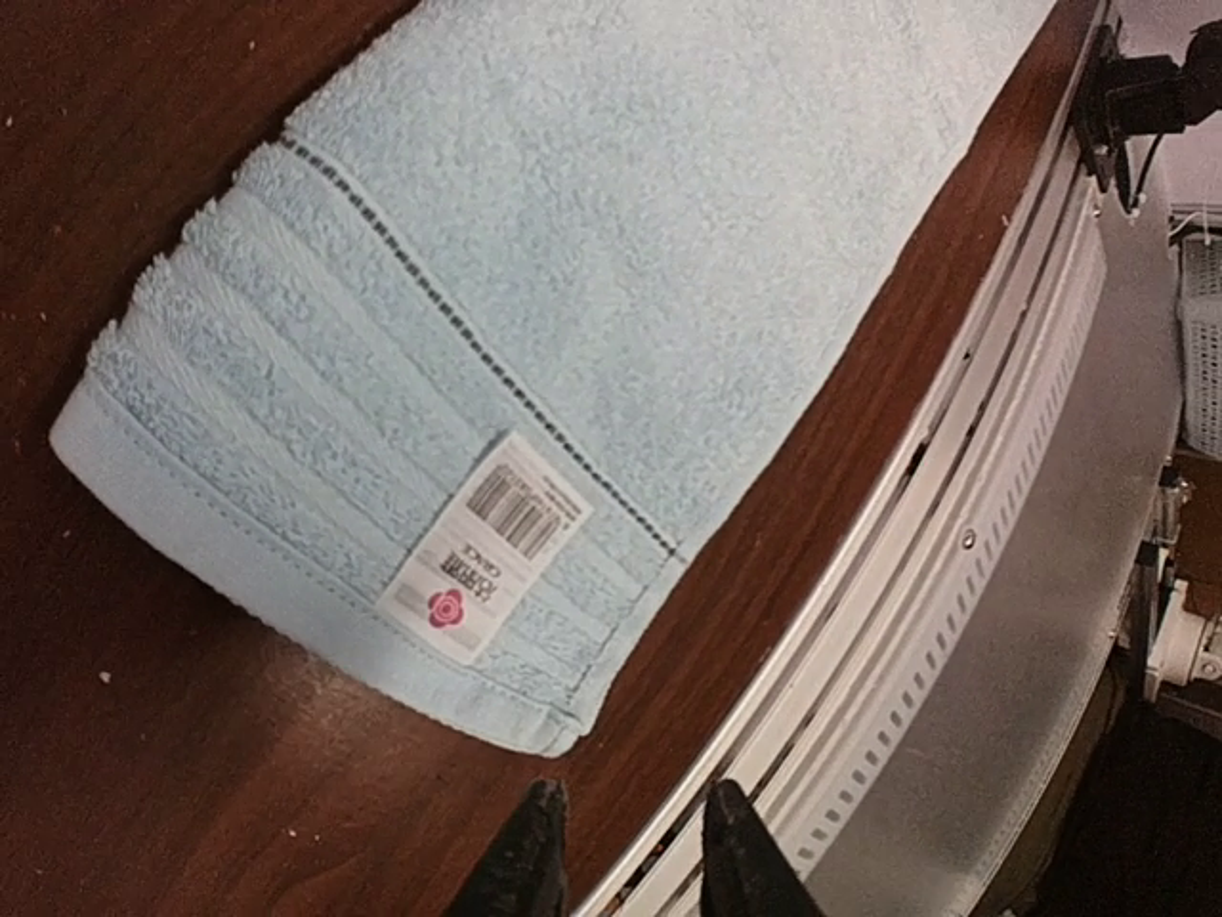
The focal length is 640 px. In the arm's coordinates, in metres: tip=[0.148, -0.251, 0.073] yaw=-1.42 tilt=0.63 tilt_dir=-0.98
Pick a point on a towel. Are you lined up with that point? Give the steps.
Towel: at (587, 234)
Where the gripper would land if lowered straight down: (477, 652)
Offset right in the image ≈ 0.030 m
Offset up in the image ≈ 0.101 m
Image right, in the arm's axes = (cos(yaw), sin(yaw)) = (cos(-1.42), sin(-1.42)) = (0.150, -0.989)
Image up, in the arm's axes = (-sin(yaw), cos(yaw)) = (0.989, 0.150)
Move = offset right × image right + offset up × image up = 0.030 × (0.150, -0.989) + 0.101 × (0.989, 0.150) = (0.104, -0.015) m
Target = tip + move = (0.148, -0.251) + (0.104, -0.015) = (0.252, -0.266) m
Distance to move = √(0.104² + (-0.015)²) = 0.105 m
Lined up (within 0.02 m)? 0.105 ≥ 0.02, so no
